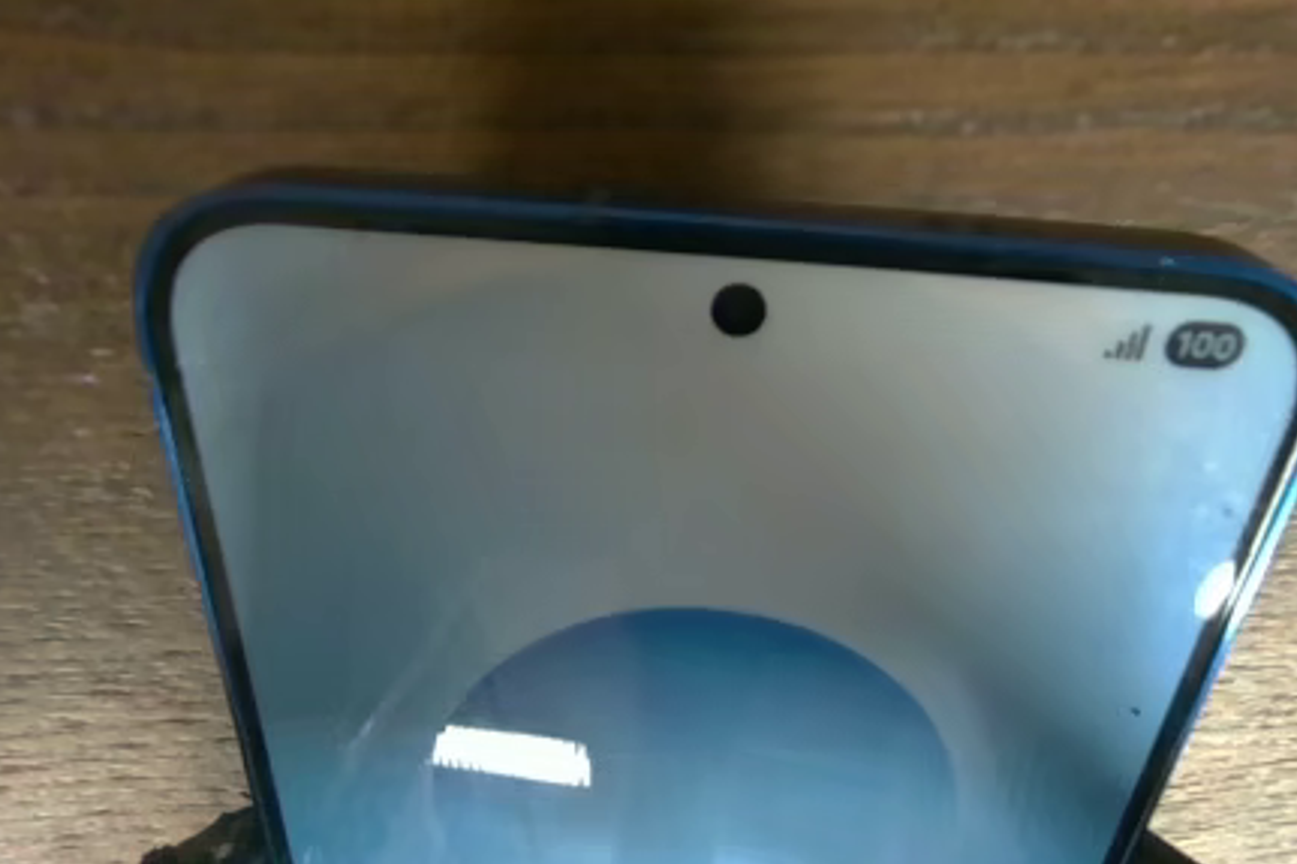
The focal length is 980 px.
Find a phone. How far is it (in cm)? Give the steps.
Pixel: (738, 522)
Edges: (212, 620), (1238, 620)
Span in pixels = 1238 - 212 = 1026 px
Physical span ~ 7.5 cm
Depth = focal length * physical span / span in pixels = 980 * 7.5 / 1026 = 7.2 cm
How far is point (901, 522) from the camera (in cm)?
6.7
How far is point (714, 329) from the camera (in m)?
0.06
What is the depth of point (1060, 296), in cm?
6.1
